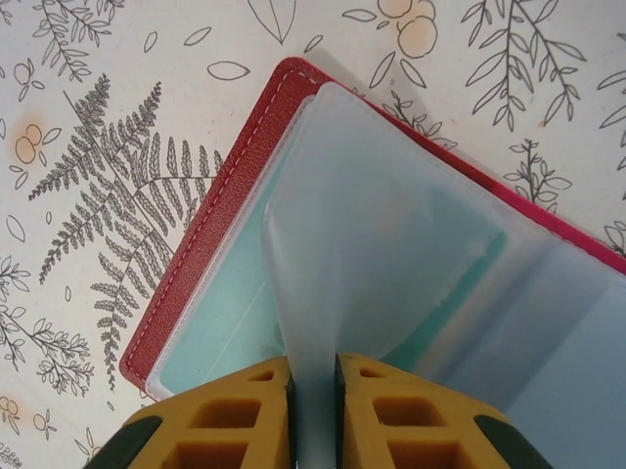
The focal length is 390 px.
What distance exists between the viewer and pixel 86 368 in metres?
0.127

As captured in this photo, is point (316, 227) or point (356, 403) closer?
point (356, 403)

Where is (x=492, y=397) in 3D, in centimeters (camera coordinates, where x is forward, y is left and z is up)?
(9.1, -4.2, -3.9)

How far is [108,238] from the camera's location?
12.0 centimetres

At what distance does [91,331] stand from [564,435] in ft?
0.447

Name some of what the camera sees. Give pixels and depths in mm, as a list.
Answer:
- teal credit card (220,327): 111 mm
- card holder (210,225): 110 mm

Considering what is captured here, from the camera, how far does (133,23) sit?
0.112 m

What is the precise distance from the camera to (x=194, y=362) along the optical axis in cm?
11.5

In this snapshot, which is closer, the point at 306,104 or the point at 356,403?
the point at 356,403

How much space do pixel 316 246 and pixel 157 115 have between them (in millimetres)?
61

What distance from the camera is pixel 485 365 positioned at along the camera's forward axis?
3.58 inches

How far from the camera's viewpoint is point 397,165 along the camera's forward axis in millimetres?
92

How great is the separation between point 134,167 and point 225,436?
0.086 meters

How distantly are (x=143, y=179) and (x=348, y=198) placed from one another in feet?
0.207

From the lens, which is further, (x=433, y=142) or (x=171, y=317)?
(x=171, y=317)

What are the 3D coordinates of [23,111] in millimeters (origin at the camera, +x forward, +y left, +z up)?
(125, 95, 40)

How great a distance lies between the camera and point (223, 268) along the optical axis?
110mm

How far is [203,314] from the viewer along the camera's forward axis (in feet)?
0.369
